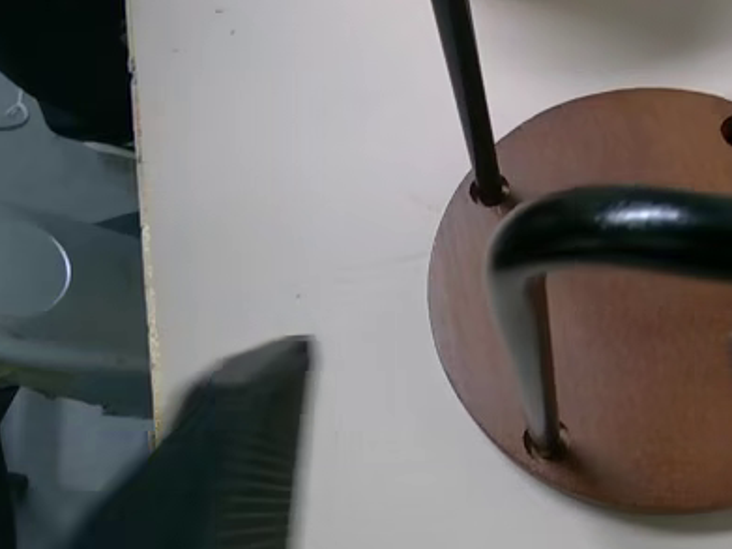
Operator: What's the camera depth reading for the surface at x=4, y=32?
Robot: Approx. 95.0 cm.
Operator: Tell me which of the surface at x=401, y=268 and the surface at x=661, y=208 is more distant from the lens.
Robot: The surface at x=401, y=268.
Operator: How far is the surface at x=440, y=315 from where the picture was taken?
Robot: Approx. 18.6 cm.
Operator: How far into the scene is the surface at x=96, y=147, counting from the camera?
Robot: Approx. 120.2 cm.
